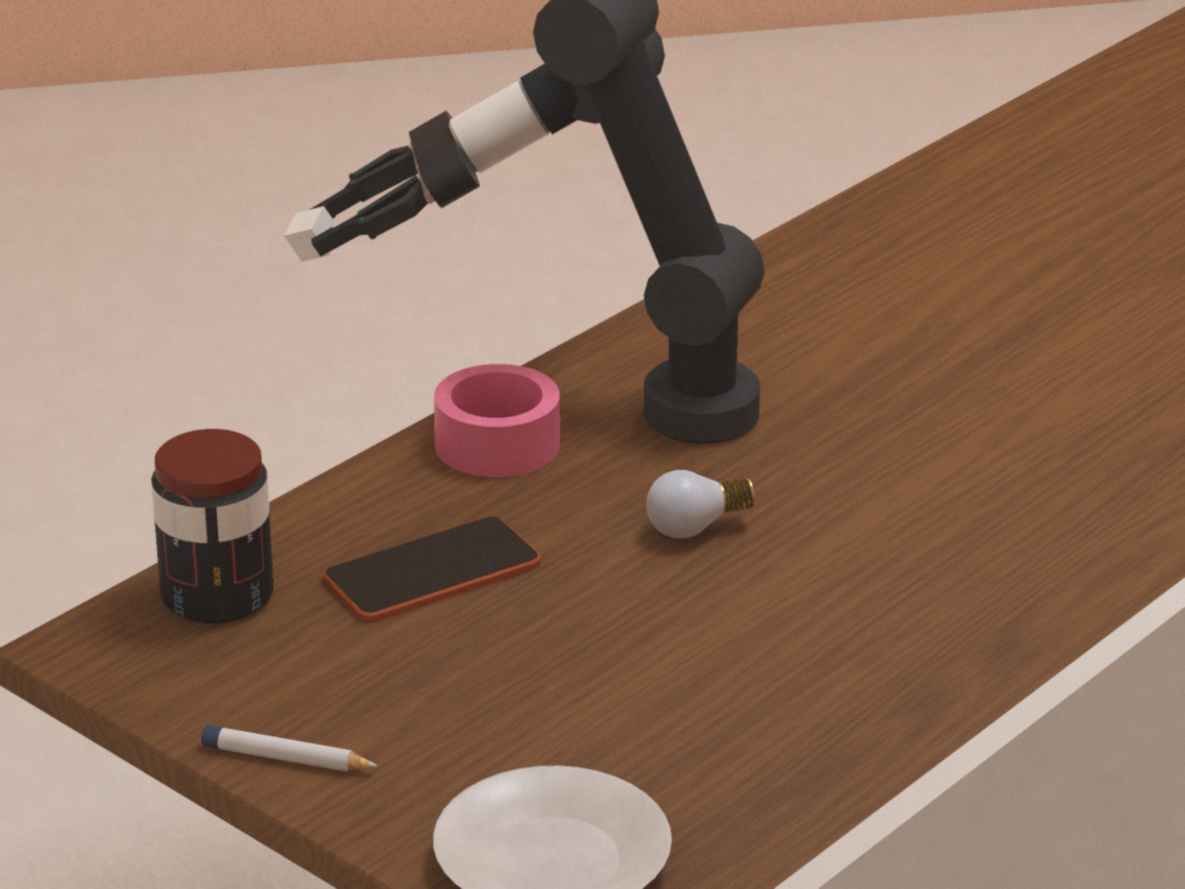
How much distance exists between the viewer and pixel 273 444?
386.6 cm

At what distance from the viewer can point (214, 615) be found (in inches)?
93.53

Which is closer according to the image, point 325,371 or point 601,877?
point 601,877

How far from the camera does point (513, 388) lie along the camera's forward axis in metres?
2.628

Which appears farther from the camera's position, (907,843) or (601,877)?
(601,877)

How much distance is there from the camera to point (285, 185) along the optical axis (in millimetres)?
4485

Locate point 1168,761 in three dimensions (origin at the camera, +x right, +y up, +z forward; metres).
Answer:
(0.415, -0.228, 2.259)

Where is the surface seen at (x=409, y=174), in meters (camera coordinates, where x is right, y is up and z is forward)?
(-0.161, 0.237, 2.748)

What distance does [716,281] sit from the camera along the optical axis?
2.538 meters

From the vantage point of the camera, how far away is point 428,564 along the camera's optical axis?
8.014 feet

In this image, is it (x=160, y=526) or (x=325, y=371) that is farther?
(x=325, y=371)

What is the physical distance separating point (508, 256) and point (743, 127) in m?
0.536

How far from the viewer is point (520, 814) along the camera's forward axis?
2175 mm

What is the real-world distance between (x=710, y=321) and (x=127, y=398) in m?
1.563

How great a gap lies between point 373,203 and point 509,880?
0.781 meters

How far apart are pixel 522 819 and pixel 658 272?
1.846 feet

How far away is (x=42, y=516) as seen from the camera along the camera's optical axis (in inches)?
146.58
